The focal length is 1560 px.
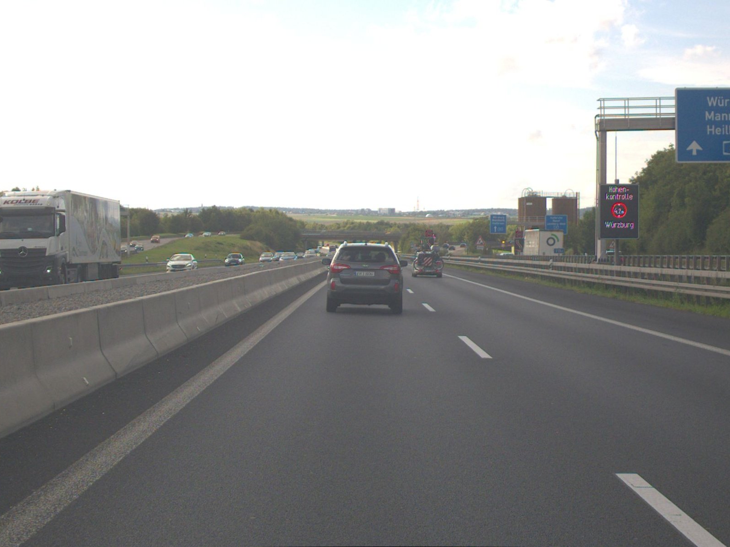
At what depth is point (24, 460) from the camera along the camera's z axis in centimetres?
1104

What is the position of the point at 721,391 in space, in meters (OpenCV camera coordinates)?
(3.95, 1.31, 17.28)

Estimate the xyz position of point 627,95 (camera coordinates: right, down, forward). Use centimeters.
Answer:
(1237, -832, 7343)

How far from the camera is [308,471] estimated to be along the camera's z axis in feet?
35.4

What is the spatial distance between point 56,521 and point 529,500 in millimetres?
2897

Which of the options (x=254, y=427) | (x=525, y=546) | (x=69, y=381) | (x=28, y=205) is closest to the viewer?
(x=525, y=546)

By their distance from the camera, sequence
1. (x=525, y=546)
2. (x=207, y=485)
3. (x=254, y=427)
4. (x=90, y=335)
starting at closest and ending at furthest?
(x=525, y=546), (x=207, y=485), (x=254, y=427), (x=90, y=335)

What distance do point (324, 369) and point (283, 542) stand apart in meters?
11.4

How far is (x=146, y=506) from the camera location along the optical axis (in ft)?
30.1

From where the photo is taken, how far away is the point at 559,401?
1589 cm

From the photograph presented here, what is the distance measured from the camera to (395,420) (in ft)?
46.2

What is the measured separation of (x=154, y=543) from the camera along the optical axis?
8.01 metres

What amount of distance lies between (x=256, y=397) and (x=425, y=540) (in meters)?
7.78

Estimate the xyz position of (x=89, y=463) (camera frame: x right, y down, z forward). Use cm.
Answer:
(-193, 133, 1099)

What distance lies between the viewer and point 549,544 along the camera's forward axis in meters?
8.19

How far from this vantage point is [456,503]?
9450 mm

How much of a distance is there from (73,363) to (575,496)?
275 inches

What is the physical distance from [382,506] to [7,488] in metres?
2.37

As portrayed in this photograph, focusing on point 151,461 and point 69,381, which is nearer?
point 151,461

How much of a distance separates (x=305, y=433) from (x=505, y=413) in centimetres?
253

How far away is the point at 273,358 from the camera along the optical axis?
21394mm

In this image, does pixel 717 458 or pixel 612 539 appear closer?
pixel 612 539
